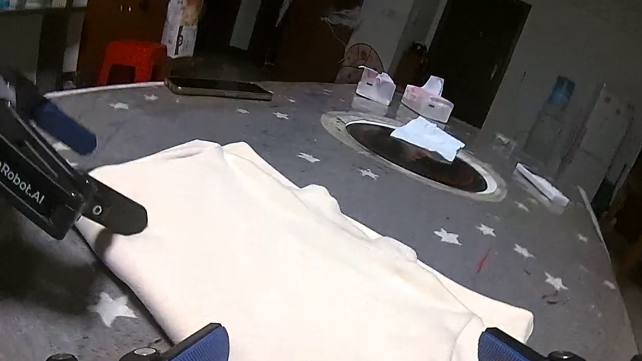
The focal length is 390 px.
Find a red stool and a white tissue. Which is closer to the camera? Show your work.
Red stool: at (146, 57), depth ≈ 162.5 cm
White tissue: at (420, 133), depth ≈ 69.3 cm
Comparison: 69.3 < 162.5
Closer: white tissue
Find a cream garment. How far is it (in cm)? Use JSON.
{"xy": [348, 337], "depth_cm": 17.0}
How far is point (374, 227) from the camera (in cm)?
32.0
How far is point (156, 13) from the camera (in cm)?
182.5
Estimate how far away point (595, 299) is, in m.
0.35
